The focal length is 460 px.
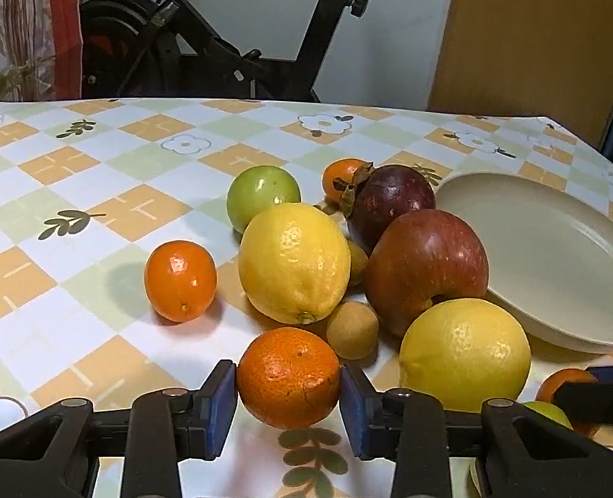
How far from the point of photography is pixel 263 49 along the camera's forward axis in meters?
1.308

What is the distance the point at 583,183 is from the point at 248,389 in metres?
0.490

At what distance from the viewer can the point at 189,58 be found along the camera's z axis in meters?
1.120

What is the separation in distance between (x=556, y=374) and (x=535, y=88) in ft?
2.041

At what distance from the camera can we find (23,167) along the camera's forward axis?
0.336 m

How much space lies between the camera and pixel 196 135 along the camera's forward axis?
41.6 cm

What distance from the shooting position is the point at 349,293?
10.38 inches

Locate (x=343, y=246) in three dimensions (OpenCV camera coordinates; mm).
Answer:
(18, -1, 225)

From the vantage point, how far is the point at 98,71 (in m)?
1.140

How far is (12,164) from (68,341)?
0.227 metres

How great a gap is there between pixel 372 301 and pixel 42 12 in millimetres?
1066

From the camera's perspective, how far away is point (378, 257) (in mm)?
226

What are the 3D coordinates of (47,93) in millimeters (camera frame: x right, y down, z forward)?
(-631, -388, 961)

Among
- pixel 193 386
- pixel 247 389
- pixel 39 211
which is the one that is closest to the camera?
pixel 247 389

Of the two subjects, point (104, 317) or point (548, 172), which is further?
point (548, 172)

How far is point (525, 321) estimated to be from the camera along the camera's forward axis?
229 millimetres

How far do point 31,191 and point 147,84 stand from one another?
96.1 cm

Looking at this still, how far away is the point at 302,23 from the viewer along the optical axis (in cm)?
124.4

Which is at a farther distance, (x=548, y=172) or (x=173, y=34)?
(x=173, y=34)

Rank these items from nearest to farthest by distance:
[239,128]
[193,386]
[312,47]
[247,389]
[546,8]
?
[247,389] → [193,386] → [239,128] → [546,8] → [312,47]

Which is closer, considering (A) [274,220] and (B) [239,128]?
(A) [274,220]

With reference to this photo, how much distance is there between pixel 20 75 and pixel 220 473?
1050 millimetres

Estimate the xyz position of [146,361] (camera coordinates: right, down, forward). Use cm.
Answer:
(-7.5, 5.3, 20.4)
